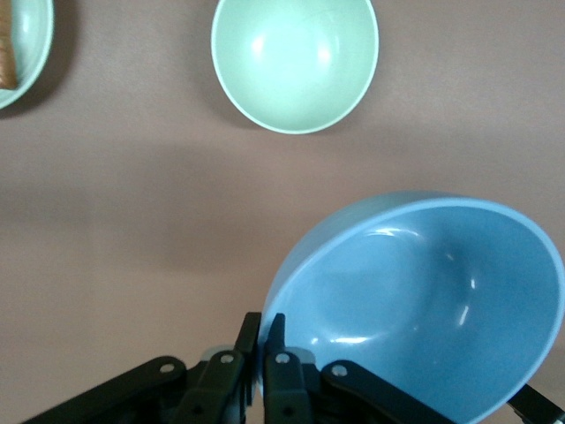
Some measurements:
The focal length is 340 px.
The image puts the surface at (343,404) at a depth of 10.4 centimeters.
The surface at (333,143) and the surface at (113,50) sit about 22.5 centimeters from each other.
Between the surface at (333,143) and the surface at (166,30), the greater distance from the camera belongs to the surface at (333,143).
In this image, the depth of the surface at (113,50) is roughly 30.9 centimeters.
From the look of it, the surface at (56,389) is 42.4 centimeters from the camera.
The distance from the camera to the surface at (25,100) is 31.5 centimeters.
